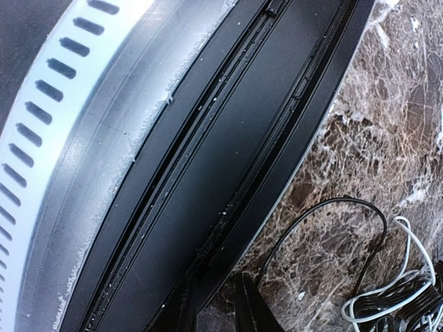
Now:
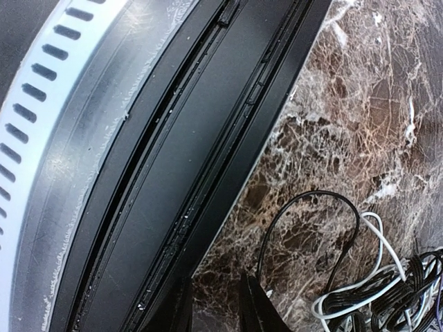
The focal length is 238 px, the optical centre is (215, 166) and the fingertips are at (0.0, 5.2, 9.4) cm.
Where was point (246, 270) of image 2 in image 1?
[283, 271]
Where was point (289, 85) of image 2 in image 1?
[337, 82]
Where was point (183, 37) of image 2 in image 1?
[233, 22]
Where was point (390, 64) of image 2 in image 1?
[426, 70]
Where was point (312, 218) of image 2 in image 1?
[350, 219]
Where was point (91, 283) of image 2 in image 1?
[111, 281]
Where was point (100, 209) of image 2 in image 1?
[132, 202]
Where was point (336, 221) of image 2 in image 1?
[370, 224]
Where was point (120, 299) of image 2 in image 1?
[144, 298]
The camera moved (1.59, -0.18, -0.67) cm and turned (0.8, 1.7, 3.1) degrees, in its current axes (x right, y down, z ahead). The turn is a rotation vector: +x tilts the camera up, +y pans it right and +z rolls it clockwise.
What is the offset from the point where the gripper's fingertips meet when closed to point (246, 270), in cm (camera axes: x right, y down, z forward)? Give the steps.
Match in image 1: (283, 271)
Lens distortion: too large to triangulate
Depth: about 10.7 cm
Right of the camera: about 1.5 cm
Down from the camera: about 5.0 cm
From the fingertips = (right, down, depth) - fingertips = (1.5, 5.0, 10.7) - (0.0, 5.2, 9.4) = (1.5, -0.2, 1.3) cm
Between the fingers? maybe
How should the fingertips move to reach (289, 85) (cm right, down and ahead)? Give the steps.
Match in image 1: (337, 82)
Lens distortion: too large to triangulate
Depth: about 10.2 cm
Right of the camera: about 3.5 cm
Down from the camera: about -3.8 cm
From the fingertips = (right, down, depth) - fingertips = (3.5, -3.8, 10.2) - (0.0, 5.2, 9.4) = (3.5, -9.0, 0.8) cm
Between the fingers? no
